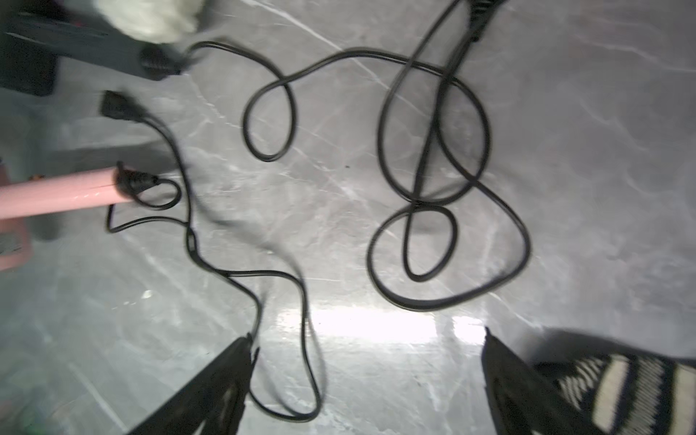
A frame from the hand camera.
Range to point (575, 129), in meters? 0.186
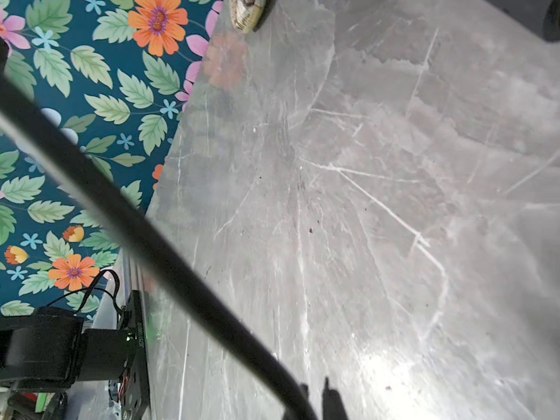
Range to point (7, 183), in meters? 0.628
